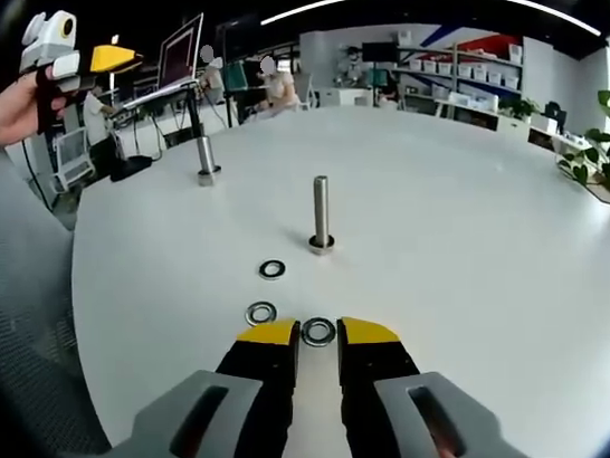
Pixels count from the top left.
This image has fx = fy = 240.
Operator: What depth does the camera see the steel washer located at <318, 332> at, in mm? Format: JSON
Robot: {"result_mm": 127}
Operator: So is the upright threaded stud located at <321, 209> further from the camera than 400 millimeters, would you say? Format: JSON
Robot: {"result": false}
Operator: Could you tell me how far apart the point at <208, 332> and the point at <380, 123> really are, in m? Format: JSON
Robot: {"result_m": 0.710}
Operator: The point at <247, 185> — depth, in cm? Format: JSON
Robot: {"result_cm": 29.8}
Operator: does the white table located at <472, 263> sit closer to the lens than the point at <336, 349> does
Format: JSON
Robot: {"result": false}
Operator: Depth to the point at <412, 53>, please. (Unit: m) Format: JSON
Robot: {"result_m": 3.113}
